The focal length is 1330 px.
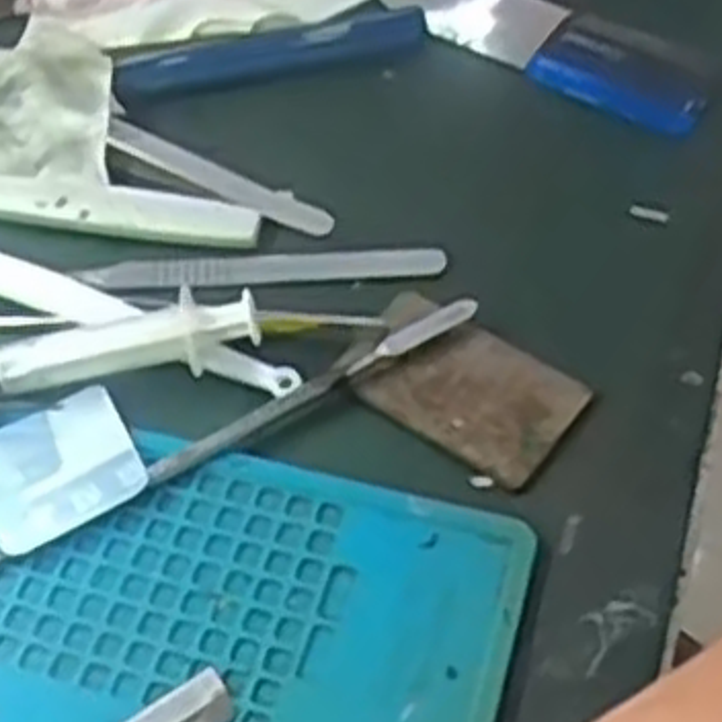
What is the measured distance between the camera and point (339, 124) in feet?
1.527

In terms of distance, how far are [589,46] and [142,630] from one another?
237 mm

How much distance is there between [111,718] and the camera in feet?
0.996

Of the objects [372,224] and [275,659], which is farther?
[372,224]

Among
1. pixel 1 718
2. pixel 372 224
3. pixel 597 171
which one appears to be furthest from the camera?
pixel 372 224

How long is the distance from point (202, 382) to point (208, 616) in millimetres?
67

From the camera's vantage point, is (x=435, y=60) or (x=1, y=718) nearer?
(x=1, y=718)

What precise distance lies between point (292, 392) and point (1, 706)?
108 millimetres

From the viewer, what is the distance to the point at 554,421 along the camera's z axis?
0.347 metres

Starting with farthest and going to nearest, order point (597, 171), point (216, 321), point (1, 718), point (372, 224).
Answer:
1. point (372, 224)
2. point (597, 171)
3. point (216, 321)
4. point (1, 718)

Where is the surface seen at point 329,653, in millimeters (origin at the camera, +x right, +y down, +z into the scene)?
(-8, 69, 313)

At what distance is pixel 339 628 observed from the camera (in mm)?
316

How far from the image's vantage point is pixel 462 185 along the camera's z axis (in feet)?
1.566

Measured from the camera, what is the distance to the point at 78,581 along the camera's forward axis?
326 mm

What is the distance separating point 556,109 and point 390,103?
0.227 ft

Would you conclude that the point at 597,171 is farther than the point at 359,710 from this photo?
Yes

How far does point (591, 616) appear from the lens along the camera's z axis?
1.032 ft

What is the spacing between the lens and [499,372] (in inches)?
14.03

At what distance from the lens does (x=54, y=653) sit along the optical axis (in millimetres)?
315

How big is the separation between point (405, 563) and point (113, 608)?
0.236 feet

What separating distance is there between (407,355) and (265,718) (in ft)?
0.348

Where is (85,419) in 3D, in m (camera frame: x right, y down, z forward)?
(-0.074, 0.016, 0.353)

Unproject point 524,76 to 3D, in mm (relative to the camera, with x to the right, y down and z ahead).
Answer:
(52, -91, 429)
